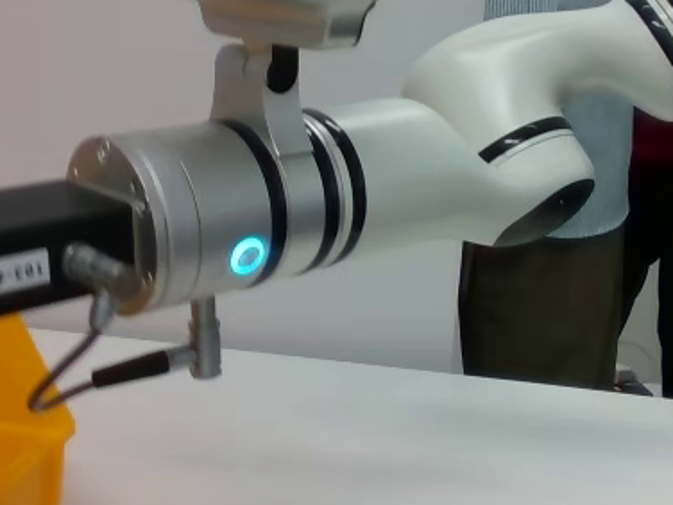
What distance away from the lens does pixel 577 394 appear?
76.9 cm

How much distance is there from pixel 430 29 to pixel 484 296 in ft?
1.43

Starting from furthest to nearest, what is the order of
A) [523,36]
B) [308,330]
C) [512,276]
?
[512,276] > [308,330] > [523,36]

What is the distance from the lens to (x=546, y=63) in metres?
0.57

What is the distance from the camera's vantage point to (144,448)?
63.5cm

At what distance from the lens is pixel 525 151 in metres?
0.54

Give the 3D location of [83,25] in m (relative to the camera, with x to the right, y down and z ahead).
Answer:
(-0.182, -0.164, 0.799)

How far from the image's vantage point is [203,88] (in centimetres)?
80.1

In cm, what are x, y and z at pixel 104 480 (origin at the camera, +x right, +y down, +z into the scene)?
(-12.2, 12.0, 58.9)

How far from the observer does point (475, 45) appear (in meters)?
0.57

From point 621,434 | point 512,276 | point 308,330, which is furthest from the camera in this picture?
point 512,276

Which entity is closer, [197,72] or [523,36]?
[523,36]

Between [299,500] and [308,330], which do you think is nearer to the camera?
[299,500]

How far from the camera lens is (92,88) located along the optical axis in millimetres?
808

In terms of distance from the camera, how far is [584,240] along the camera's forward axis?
110.4 cm

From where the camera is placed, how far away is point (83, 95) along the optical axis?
0.81 metres

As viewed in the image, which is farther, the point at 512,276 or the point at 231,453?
the point at 512,276

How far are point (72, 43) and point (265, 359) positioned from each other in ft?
0.88

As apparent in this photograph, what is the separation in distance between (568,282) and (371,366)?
1.259 feet

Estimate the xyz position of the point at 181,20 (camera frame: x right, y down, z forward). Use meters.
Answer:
(-0.111, -0.168, 0.792)

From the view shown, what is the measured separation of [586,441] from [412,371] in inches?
5.97

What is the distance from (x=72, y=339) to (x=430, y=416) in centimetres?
28.1

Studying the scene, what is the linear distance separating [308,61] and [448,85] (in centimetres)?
24.9
